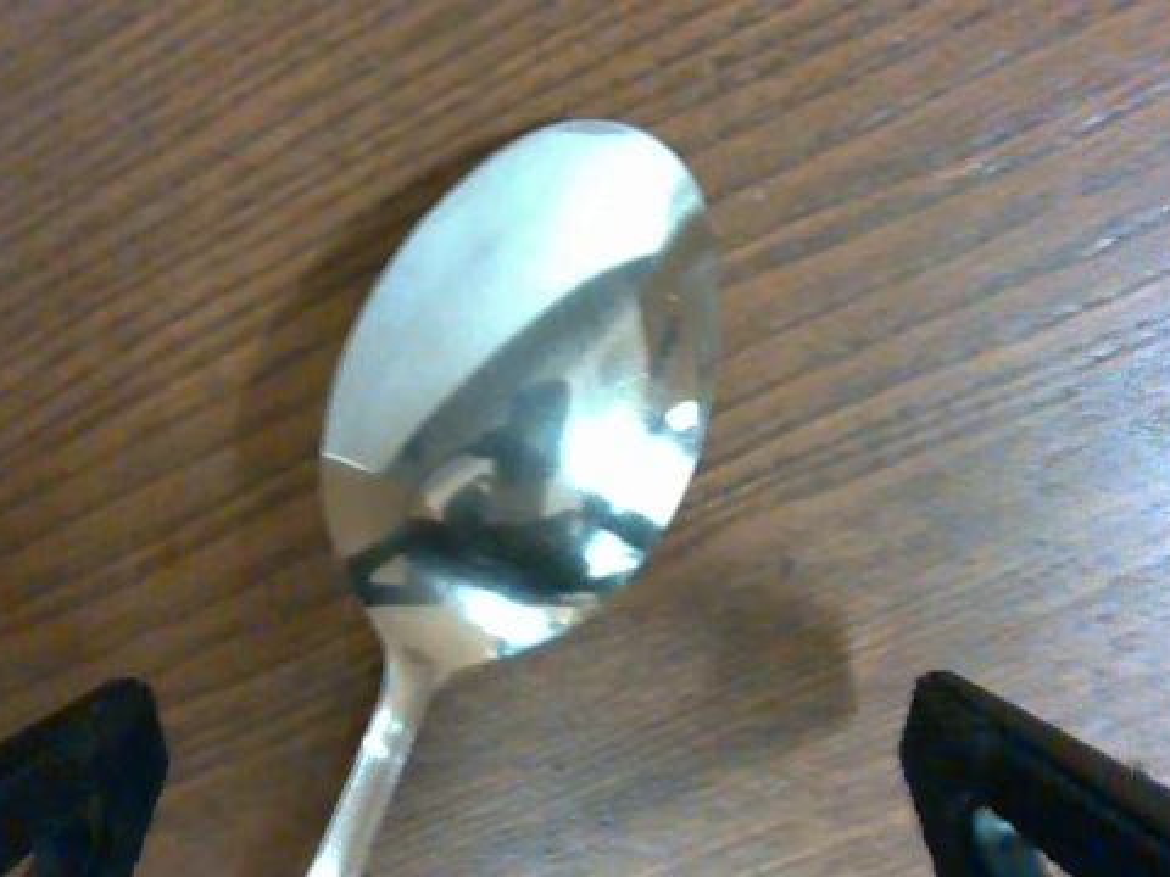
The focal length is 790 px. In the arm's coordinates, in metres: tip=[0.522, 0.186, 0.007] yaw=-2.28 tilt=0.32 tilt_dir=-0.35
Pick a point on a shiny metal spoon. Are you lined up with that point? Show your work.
Shiny metal spoon: pixel (517, 417)
Spot straight below the gripper: (541, 673)
Gap right in the picture ≈ -0.002 m
Gap up in the picture ≈ 0.036 m
Picture right, in the arm's axes = (cos(yaw), sin(yaw)) = (cos(-2.28), sin(-2.28)) = (-0.651, -0.759)
Picture up, in the arm's axes = (-sin(yaw), cos(yaw)) = (0.759, -0.651)
Move = gap right × picture right + gap up × picture up = -0.002 × (-0.651, -0.759) + 0.036 × (0.759, -0.651) = (0.029, -0.022) m
New position = tip + move = (0.522, 0.186) + (0.029, -0.022) = (0.551, 0.164) m
Length of the move = √(0.029² + (-0.022)²) = 0.036 m
Lined up (within 0.02 m)? 0.036 ≥ 0.02, so no
